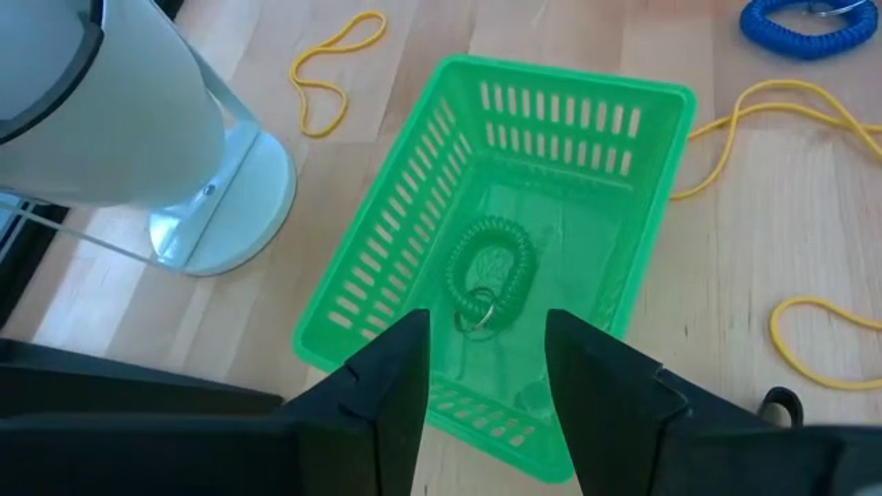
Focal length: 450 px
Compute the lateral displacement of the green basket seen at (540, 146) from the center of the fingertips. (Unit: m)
That's 0.038 m to the right.
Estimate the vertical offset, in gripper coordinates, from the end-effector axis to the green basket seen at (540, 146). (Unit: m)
Go 0.028 m up.
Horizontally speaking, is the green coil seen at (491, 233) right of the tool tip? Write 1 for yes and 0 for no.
1
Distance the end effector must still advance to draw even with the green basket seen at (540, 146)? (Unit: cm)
The green basket seen at (540, 146): 13.5 cm.
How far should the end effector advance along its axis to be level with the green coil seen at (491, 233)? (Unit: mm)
That'd be 118 mm.
